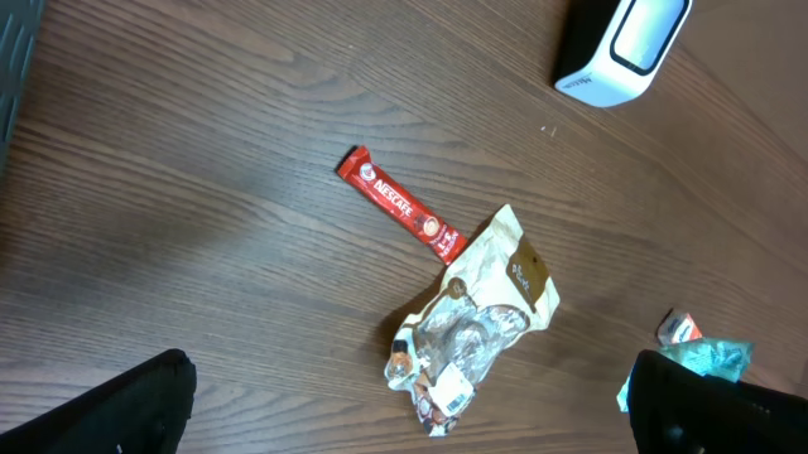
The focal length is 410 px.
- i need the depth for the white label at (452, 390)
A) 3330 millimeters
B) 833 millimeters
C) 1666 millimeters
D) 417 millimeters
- D) 417 millimeters
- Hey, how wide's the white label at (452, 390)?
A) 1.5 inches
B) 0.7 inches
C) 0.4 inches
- A) 1.5 inches
